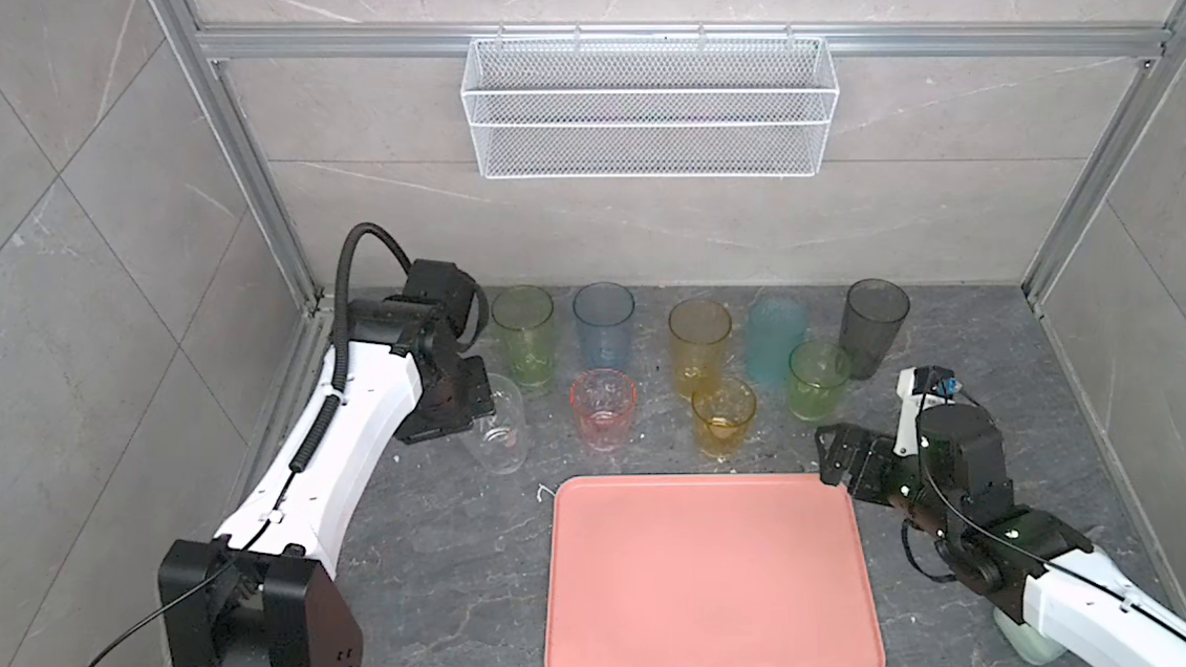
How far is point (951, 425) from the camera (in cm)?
64.4
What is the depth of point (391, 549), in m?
0.95
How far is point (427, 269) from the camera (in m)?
0.68
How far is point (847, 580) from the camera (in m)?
0.92
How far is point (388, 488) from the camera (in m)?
1.01
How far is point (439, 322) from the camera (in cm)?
61.6
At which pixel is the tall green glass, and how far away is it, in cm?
(531, 350), 106.7 cm
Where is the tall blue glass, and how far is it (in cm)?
(603, 310), 102.3 cm
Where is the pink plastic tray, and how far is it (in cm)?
(752, 581), 90.5 cm
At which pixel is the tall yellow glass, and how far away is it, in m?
(701, 339), 0.989 m
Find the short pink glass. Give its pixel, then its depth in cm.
(603, 401), 106.7 cm
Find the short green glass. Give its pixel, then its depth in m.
(819, 368), 1.069 m
